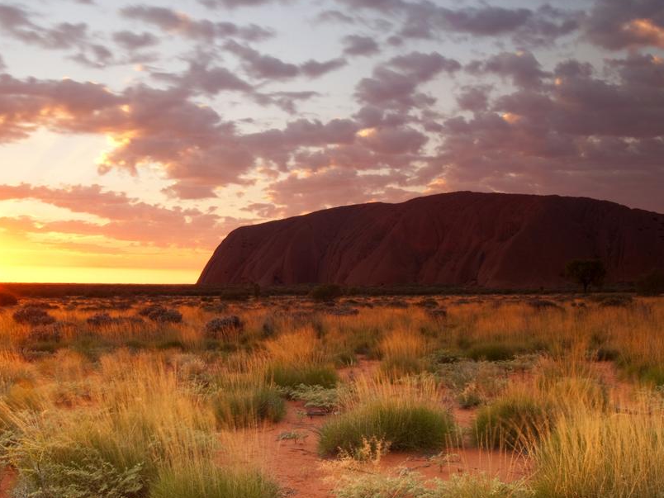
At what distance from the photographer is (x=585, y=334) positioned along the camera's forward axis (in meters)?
15.4

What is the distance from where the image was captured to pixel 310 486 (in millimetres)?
5501

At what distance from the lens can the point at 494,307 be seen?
91.0ft

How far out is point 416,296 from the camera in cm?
5465

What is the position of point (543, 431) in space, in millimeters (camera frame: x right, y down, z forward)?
(2218, 1918, 6267)

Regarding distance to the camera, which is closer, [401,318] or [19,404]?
[19,404]

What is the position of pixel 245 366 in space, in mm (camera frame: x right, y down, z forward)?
(-1569, 2135, 10696)

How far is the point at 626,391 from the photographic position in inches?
361

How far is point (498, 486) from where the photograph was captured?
410 centimetres

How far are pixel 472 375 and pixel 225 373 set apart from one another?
4257 mm

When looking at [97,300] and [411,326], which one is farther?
[97,300]

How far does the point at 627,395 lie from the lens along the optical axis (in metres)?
8.74

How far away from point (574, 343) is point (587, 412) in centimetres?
788

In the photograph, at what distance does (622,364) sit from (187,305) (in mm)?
27658

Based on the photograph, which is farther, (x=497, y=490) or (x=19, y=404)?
(x=19, y=404)

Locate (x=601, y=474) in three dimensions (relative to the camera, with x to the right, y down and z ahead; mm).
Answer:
(1752, 1469, 3896)

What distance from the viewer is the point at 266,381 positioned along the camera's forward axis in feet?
33.8

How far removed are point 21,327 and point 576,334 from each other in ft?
54.0

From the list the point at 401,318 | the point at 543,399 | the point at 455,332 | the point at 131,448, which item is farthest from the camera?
the point at 401,318

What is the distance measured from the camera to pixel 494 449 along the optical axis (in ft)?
21.3

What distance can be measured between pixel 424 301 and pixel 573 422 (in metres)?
35.1

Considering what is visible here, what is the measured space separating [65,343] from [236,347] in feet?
15.8

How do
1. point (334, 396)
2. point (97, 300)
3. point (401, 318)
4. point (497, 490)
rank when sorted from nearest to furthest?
1. point (497, 490)
2. point (334, 396)
3. point (401, 318)
4. point (97, 300)
